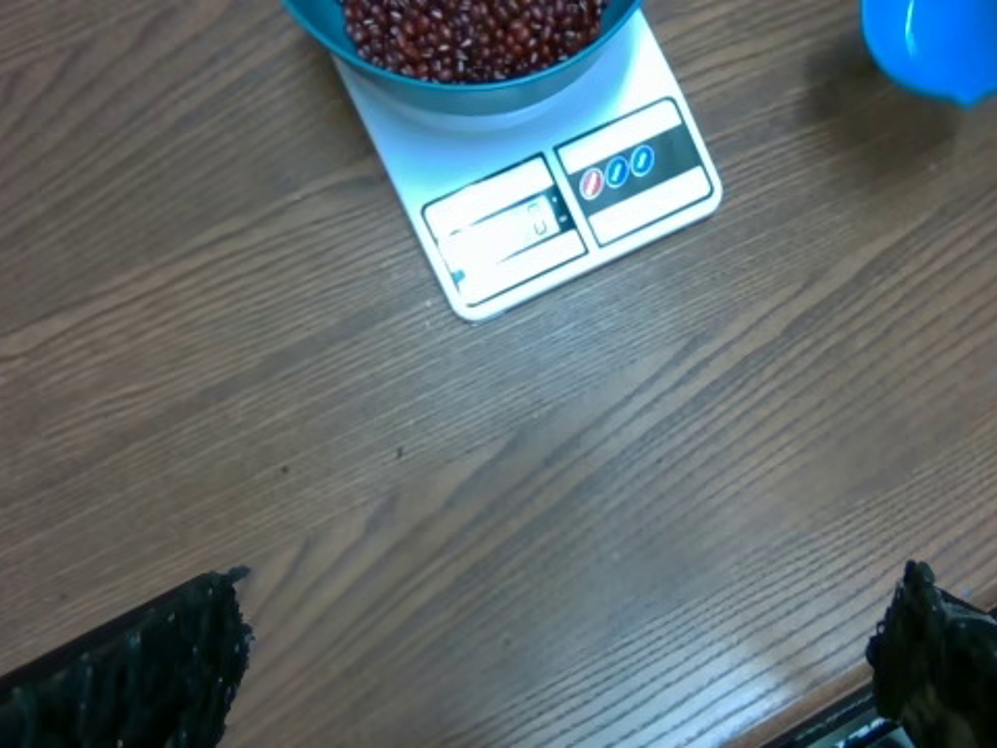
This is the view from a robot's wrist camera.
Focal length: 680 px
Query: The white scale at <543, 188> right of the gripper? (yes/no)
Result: no
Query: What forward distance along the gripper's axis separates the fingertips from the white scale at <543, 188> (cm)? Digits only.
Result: 27.4
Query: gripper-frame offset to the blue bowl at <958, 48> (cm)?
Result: right by 18.7 / up by 7.2 / forward by 29.3
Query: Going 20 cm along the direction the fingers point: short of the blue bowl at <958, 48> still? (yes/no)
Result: yes
